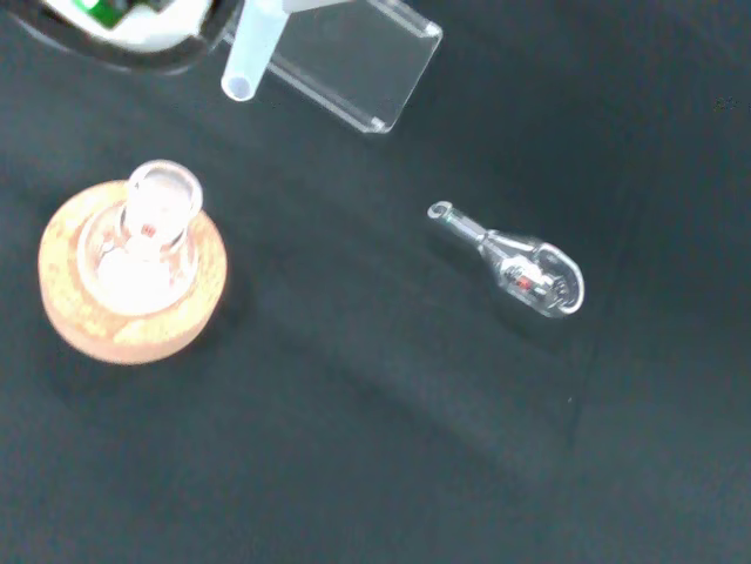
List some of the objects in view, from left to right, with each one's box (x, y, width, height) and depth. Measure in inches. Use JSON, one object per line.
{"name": "round cork stand", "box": [39, 181, 187, 183], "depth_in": 12.3}
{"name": "clear glass flask", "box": [76, 160, 127, 156], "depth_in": 12.0}
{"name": "clear plastic tray", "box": [268, 0, 174, 134], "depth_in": 17.8}

